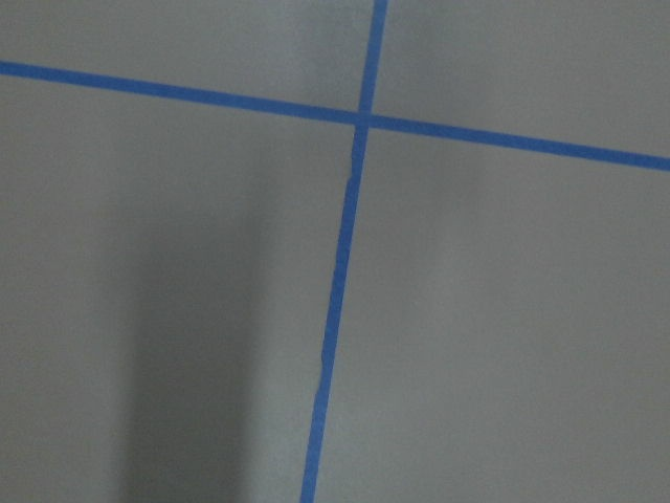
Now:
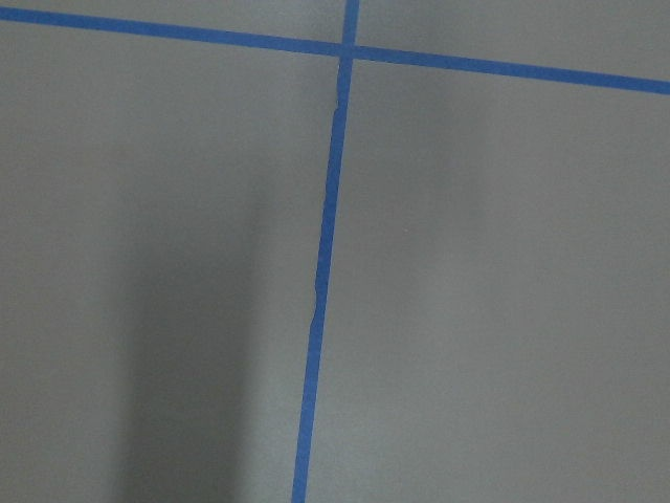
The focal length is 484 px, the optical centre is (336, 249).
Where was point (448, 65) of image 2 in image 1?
[466, 138]
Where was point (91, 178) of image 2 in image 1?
[95, 243]
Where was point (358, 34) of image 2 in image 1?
[375, 103]
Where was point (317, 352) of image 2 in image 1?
[323, 429]
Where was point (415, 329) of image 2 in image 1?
[423, 407]
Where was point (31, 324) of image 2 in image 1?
[29, 392]
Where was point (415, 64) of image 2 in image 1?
[431, 135]
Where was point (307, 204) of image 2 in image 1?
[317, 276]
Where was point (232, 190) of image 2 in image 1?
[241, 259]
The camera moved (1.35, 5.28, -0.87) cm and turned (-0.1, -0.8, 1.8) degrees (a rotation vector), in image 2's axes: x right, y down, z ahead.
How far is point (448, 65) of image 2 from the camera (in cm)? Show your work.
Same point in image 1: (466, 138)
Lens distortion: small
Without the rotation = (466, 138) rotated by (0.1, 0.8, -1.8) degrees = (470, 133)
Parallax in y = 133 - 65 = 68 px
Pixels from centre = 133 - 249 = -116 px
Depth = (focal length · move down - pixels from centre · move ahead) / parallax = (484 · 5.28 - (-116) · (-0.87)) / 68 = (2555.52 - 100.92) / 68 = 2454.6 / 68 = 36.1 cm
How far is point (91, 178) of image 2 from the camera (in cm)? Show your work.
Same point in image 1: (95, 243)
Lens distortion: small
Without the rotation = (95, 243) rotated by (0.1, 0.8, -1.8) degrees = (103, 250)
Parallax in y = 250 - 178 = 72 px
Pixels from centre = 250 - 249 = 1 px
Depth = (focal length · move down - pixels from centre · move ahead) / parallax = (484 · 5.28 - 1 · (-0.87)) / 72 = (2555.52 - (-0.87)) / 72 = 2556.39 / 72 = 35.5 cm
